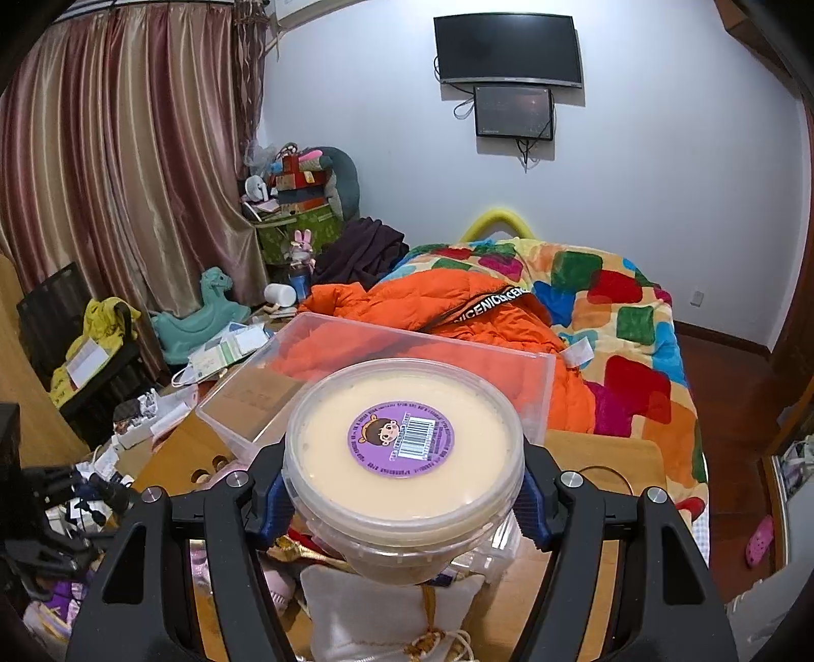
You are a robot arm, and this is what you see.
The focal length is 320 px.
1. When the orange jacket @ 416,302 is moved to the purple label @ 397,440, is the motion up or down in the image?
down
2. Seen from the camera, does the purple label @ 397,440 have to move closer or farther to get over to the orange jacket @ 416,302?
farther
3. From what you can see, is the purple label @ 397,440 narrow enough to fit between fingers opened to 1.6 cm? (Y/N)
N
